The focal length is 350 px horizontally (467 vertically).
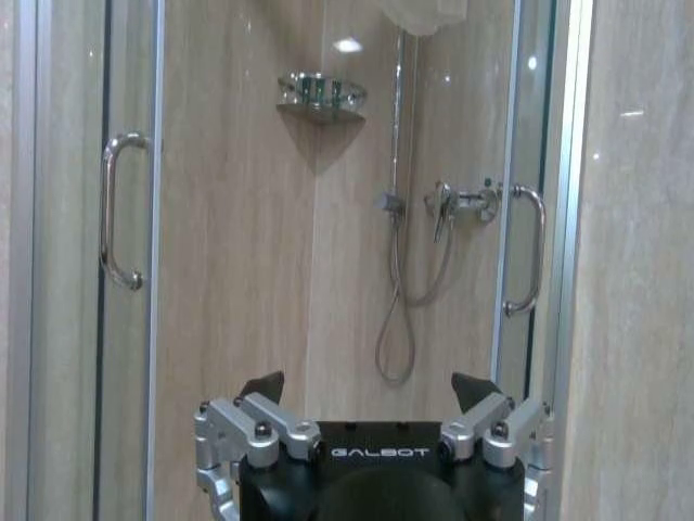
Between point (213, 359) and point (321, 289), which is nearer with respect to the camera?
point (213, 359)

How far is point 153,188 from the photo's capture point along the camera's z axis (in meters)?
0.474

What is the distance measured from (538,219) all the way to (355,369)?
837 mm

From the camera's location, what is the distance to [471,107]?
1.026 m

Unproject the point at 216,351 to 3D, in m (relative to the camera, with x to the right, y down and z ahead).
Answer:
(-0.410, 0.200, 1.095)

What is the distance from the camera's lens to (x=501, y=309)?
0.538 meters

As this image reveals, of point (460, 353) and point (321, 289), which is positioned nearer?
point (460, 353)

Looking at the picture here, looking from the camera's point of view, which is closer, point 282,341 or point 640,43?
point 640,43

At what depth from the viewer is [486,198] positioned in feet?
3.224

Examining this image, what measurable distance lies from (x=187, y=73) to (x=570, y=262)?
105.5cm

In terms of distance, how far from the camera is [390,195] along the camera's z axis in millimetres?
1103

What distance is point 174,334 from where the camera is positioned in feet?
3.242

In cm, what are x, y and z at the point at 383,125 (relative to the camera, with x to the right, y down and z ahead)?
(11.8, -36.0, 122.3)

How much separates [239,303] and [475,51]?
917 mm

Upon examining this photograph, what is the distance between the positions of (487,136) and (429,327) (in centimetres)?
44.8

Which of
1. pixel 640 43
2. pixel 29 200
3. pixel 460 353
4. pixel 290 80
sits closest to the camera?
pixel 29 200

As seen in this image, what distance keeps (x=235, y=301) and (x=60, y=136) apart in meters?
0.547

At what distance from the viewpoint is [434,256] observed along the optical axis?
42.88 inches

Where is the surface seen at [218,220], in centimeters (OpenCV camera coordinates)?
(-39.6, -10.0, 107.6)

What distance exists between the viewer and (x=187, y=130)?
985 mm

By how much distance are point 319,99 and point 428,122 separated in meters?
0.402

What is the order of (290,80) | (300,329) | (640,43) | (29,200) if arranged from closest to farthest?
(29,200) < (640,43) < (290,80) < (300,329)

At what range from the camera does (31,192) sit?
0.707 metres
